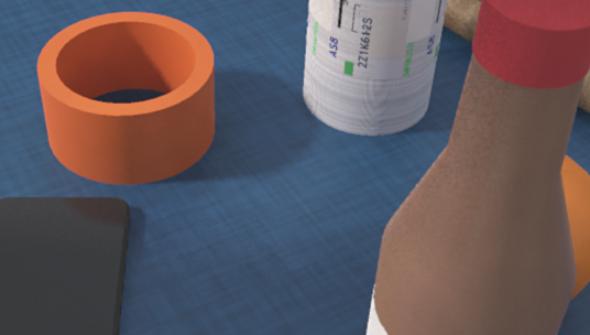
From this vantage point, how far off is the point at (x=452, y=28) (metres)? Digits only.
0.629
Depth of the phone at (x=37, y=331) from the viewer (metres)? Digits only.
0.431
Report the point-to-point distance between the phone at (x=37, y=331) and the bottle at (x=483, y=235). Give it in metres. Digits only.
0.241
